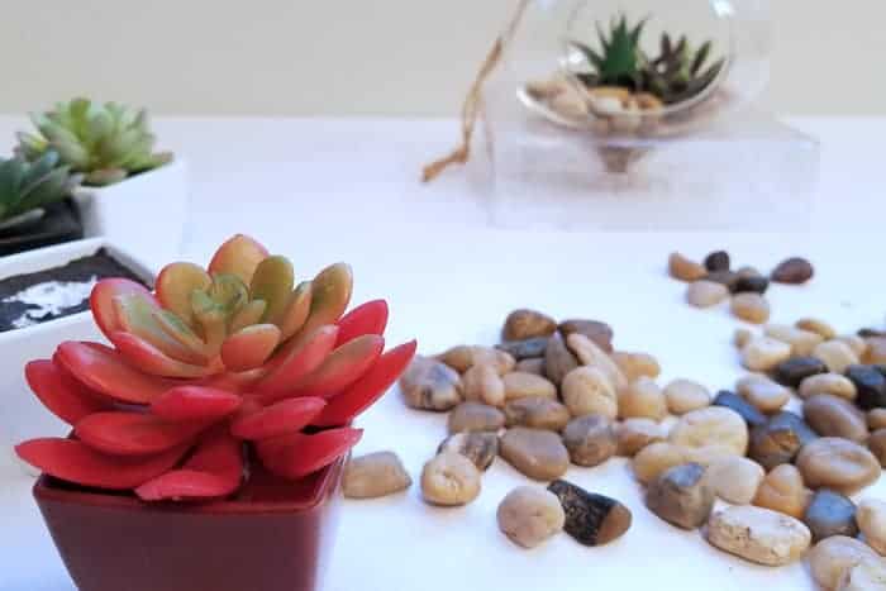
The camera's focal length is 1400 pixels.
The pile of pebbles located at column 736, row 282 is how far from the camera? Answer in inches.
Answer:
24.8 in
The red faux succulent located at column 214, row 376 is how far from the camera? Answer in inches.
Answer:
15.9 in
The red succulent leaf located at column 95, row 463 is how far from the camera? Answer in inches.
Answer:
15.2 in
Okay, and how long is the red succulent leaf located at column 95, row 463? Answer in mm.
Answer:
44 mm
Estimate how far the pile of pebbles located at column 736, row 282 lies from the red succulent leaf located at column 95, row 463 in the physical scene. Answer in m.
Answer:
0.337 m
